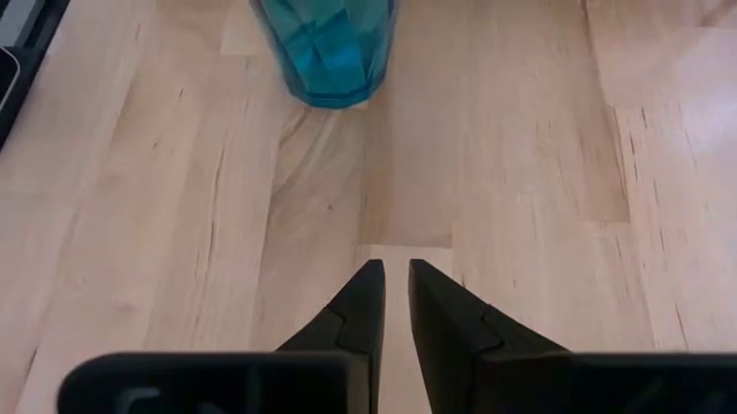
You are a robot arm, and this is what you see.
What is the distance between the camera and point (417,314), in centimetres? 9.4 cm.
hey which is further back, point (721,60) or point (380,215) Point (721,60).
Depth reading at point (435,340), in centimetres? 7.9 cm.
